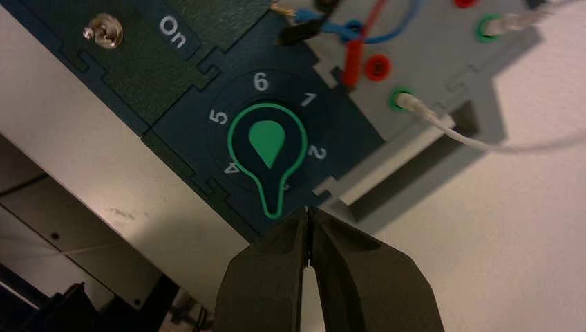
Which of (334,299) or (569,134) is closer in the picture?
(334,299)

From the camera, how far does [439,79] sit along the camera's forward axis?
0.538 feet

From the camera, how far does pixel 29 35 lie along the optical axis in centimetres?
23.7

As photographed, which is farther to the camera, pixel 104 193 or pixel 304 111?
pixel 104 193

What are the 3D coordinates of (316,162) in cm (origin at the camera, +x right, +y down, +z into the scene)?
(1.7, -0.3, 18.0)

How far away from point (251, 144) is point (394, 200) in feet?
0.326

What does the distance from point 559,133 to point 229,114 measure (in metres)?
0.290

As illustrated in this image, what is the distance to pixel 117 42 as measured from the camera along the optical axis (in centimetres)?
15.8

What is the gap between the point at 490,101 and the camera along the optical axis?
0.168 m

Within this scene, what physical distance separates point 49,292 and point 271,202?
0.368m

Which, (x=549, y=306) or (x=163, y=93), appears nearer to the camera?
(x=163, y=93)

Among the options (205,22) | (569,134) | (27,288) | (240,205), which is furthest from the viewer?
(27,288)

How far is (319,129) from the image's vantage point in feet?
0.568

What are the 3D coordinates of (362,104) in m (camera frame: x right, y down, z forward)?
(0.042, -0.036, 0.168)

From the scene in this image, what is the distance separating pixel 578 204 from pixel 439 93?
23.9cm

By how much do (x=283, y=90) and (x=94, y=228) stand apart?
0.417 metres

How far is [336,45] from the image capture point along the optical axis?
0.159 metres

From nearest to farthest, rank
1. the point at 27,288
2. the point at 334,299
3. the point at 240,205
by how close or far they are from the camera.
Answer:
the point at 334,299 → the point at 240,205 → the point at 27,288

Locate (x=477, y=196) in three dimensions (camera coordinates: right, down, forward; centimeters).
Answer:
(18.2, 2.7, 28.0)

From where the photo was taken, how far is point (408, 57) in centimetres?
16.0

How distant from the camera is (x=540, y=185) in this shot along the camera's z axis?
276 millimetres

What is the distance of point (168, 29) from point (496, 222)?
1.076ft

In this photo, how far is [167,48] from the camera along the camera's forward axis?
6.29 inches
